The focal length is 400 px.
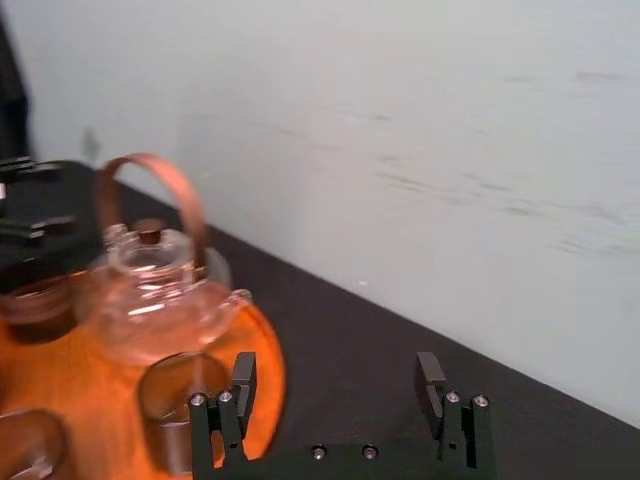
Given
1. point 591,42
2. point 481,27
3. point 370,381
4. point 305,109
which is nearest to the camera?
point 591,42

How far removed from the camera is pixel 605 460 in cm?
33.7

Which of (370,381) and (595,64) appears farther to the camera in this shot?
(370,381)

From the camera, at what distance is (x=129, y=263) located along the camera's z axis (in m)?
0.36

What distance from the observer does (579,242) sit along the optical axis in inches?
13.90

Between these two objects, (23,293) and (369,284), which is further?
(369,284)

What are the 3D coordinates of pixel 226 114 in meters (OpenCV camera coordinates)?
(-0.133, -0.183, 0.544)

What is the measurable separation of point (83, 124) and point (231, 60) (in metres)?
0.45

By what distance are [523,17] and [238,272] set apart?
418 millimetres

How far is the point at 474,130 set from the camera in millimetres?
371

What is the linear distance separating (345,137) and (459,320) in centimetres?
24.7

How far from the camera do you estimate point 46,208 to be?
0.65m

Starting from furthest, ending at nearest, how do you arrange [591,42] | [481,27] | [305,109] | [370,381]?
[305,109] > [370,381] > [481,27] > [591,42]

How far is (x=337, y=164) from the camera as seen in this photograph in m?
0.47

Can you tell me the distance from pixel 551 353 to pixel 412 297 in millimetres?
154

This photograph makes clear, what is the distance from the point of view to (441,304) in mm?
454

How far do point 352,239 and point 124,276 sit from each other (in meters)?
0.26

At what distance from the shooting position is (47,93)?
0.82 m

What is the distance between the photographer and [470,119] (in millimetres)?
370

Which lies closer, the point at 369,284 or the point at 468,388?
the point at 468,388

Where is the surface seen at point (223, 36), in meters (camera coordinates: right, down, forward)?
(-0.127, -0.270, 0.503)

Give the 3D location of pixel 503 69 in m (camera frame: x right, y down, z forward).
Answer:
(0.158, -0.154, 0.341)

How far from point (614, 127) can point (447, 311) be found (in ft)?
0.78
